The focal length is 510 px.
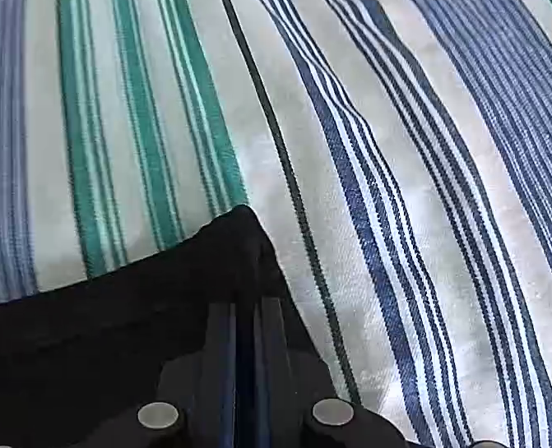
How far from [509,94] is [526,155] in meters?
0.02

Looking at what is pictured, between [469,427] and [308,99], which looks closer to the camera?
[469,427]

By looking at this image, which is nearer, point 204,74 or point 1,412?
point 1,412

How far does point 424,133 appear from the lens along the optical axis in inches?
5.33

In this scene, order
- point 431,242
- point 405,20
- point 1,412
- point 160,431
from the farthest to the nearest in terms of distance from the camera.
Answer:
point 405,20, point 431,242, point 1,412, point 160,431

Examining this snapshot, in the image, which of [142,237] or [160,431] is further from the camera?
[142,237]

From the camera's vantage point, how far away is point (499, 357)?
0.11 m

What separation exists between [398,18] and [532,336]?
105mm

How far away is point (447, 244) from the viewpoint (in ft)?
0.41

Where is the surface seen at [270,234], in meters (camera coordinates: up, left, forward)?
(-0.003, 0.001, 0.122)

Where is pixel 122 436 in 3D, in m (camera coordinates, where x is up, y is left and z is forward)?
(-0.034, 0.023, 0.072)

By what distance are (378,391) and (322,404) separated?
0.03 m

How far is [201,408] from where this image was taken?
8.3 cm

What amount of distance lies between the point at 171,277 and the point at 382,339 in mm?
52

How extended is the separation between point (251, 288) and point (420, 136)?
0.06 metres

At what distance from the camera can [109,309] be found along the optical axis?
4.50 inches

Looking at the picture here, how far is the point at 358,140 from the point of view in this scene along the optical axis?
0.13 metres

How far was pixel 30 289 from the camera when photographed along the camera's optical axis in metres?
0.11

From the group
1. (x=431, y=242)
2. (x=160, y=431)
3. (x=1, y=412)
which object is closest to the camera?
(x=160, y=431)

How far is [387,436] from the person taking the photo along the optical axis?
75 millimetres

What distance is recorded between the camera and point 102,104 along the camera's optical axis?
0.13 m

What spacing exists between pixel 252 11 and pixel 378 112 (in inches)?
2.05

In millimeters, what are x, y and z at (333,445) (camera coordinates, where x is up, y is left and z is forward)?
(-35, -9, 75)
